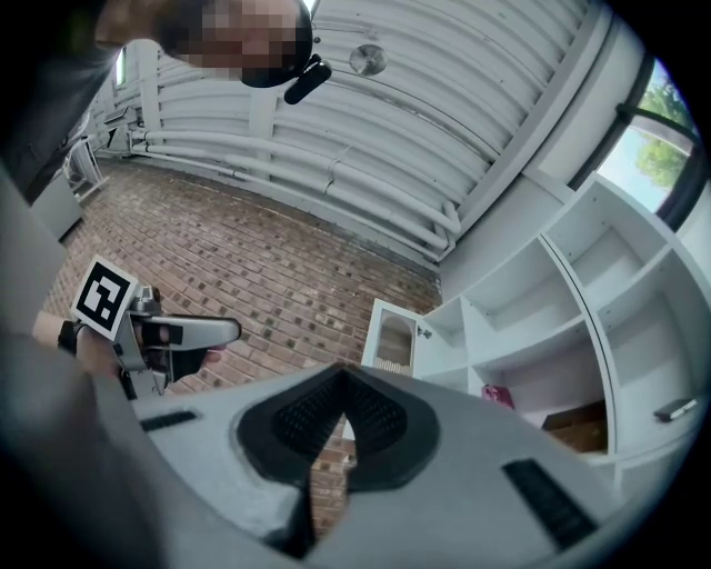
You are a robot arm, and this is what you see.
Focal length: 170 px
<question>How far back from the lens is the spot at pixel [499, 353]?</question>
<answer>Estimated at 39.4 centimeters.</answer>
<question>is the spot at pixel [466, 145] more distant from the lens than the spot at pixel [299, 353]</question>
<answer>Yes</answer>
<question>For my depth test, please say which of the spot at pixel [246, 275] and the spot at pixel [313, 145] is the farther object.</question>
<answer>It would be the spot at pixel [313, 145].</answer>
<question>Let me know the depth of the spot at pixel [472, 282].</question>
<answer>Roughly 100.5 centimeters.</answer>
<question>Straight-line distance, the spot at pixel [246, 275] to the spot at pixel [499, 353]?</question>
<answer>Just about 113.6 centimeters.</answer>
